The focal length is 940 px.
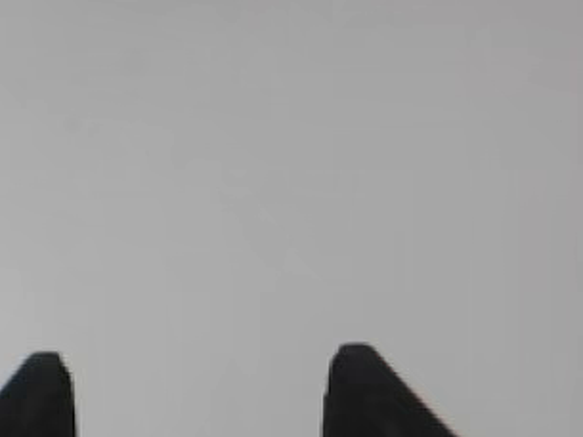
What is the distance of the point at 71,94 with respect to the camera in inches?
16.17

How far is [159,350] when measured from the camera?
0.352m

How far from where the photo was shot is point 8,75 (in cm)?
41.2

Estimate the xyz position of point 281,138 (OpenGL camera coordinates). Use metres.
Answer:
(-0.004, 0.035, -0.412)

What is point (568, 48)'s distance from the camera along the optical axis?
0.461 meters

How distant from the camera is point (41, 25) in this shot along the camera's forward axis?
1.411 ft

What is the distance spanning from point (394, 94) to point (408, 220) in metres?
0.068

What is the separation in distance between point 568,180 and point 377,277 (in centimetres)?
10.2

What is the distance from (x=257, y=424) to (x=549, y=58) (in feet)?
0.760

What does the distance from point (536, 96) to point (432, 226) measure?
0.299ft

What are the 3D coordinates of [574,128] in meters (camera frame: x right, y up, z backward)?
(0.126, 0.040, -0.435)

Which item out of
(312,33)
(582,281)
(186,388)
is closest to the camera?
(186,388)

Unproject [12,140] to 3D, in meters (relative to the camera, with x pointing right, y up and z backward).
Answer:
(-0.119, 0.034, -0.394)

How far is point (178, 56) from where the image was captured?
43.0 cm

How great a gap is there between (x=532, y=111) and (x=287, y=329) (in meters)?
0.161

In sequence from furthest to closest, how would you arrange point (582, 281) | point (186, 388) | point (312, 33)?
point (312, 33)
point (582, 281)
point (186, 388)

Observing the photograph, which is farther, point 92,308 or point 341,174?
point 341,174

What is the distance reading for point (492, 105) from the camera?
43.7 centimetres

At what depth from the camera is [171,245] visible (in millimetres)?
377

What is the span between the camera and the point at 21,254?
366mm

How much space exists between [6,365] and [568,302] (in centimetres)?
22.2

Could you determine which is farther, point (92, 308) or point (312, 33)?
point (312, 33)
